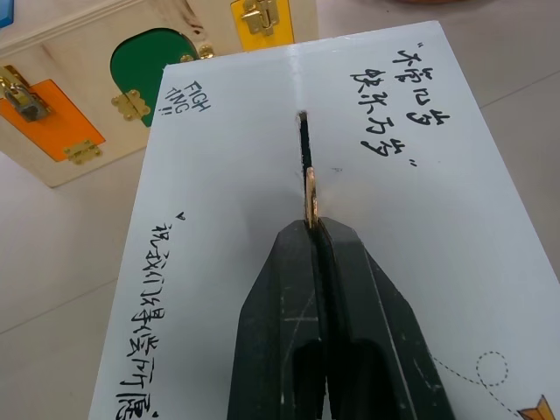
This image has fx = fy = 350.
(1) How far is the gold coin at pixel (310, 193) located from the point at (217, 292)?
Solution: around 4.0 cm
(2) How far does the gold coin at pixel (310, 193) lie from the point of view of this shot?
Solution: around 10.7 cm
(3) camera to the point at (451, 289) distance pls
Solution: around 9.1 cm
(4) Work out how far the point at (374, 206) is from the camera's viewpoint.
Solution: around 10.4 cm
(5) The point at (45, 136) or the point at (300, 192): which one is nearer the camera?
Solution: the point at (300, 192)
